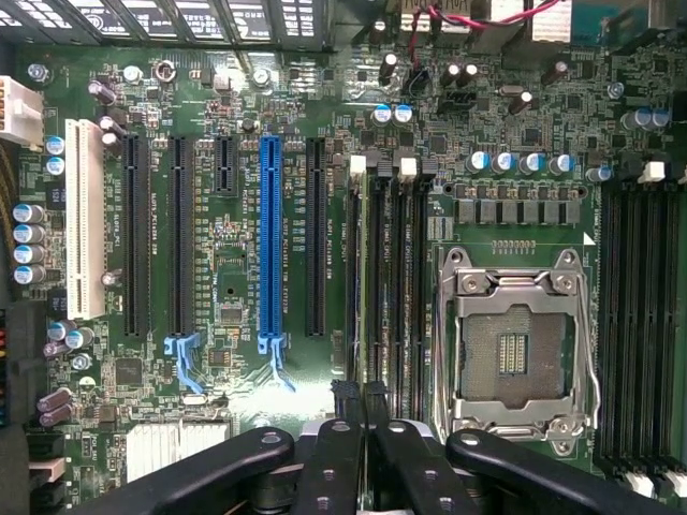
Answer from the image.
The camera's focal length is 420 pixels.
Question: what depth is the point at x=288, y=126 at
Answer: 197 mm

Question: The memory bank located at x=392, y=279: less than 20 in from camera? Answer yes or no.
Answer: Yes

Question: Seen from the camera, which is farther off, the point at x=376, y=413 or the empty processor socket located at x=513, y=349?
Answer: The empty processor socket located at x=513, y=349

